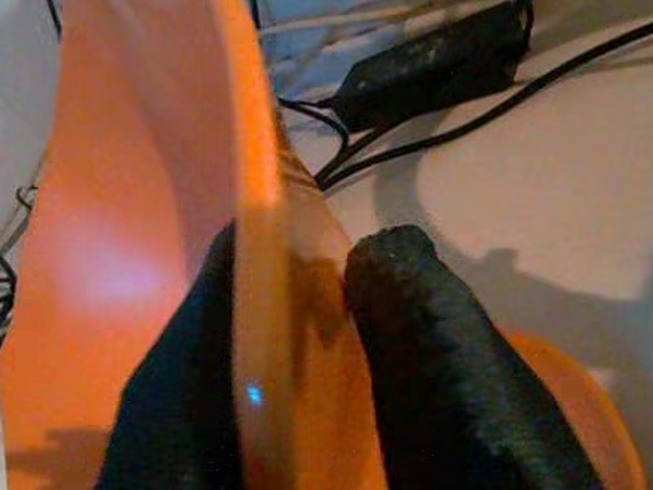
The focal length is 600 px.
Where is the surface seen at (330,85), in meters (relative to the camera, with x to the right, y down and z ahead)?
(0.002, -0.130, 0.477)

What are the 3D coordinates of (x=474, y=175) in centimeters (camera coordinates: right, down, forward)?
(8.2, -4.0, 34.2)

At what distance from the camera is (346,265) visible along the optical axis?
9.7 centimetres

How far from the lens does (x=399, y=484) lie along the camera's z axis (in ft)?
0.228

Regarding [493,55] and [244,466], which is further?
[493,55]

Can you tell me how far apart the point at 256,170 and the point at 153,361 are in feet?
0.088

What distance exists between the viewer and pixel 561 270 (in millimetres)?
268

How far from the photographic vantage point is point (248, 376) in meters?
0.064

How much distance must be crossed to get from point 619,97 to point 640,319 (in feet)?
0.446

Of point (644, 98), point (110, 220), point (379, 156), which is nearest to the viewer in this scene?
point (110, 220)

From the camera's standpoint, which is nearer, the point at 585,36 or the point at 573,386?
the point at 573,386

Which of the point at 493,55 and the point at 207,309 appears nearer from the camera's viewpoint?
the point at 207,309

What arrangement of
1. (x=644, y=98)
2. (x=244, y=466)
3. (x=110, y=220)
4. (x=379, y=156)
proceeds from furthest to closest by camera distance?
(x=379, y=156) → (x=644, y=98) → (x=110, y=220) → (x=244, y=466)

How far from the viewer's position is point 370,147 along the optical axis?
1.381 ft

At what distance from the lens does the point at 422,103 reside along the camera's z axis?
0.397m

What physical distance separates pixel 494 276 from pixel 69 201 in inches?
7.49

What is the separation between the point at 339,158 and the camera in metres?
0.425

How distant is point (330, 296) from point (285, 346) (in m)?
0.027

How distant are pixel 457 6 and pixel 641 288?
0.222 meters

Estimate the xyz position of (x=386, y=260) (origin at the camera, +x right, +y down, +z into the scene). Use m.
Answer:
(0.008, 0.002, 0.085)

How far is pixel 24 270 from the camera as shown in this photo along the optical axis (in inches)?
8.34

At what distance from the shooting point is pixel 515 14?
13.81 inches
